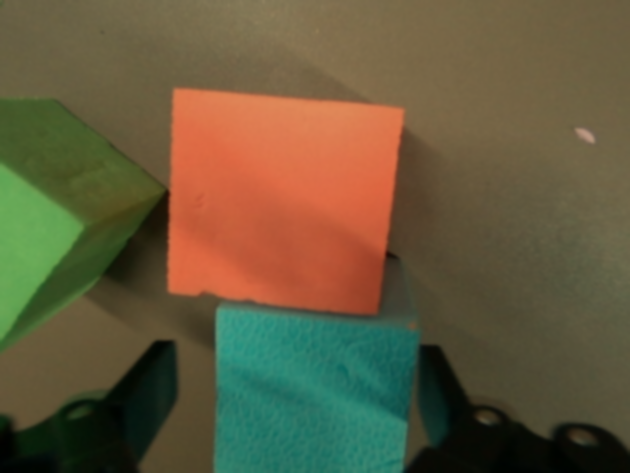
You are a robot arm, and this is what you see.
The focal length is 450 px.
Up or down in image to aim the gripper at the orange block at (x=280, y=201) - Up.
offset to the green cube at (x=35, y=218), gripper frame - Left: 7.4 cm / up: 6.0 cm / back: 3.1 cm.
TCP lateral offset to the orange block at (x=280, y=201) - Left: 0.2 cm.
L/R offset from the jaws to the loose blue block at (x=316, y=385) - Right: 0.8 cm.
